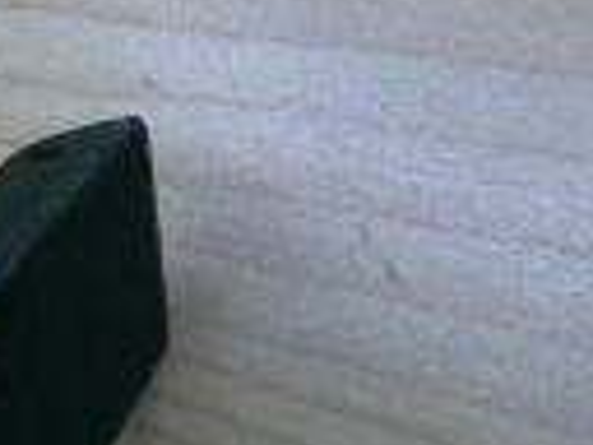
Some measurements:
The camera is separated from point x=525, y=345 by 0.100 m.
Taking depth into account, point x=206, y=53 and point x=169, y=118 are 0.009 m apart.
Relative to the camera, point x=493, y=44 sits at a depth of 0.114 m.
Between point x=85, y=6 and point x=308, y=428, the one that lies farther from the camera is point x=85, y=6.
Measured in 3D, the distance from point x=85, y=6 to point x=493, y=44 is 0.049 m.
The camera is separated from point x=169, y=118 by 0.116 m.
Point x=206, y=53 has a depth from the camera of 0.119 m.
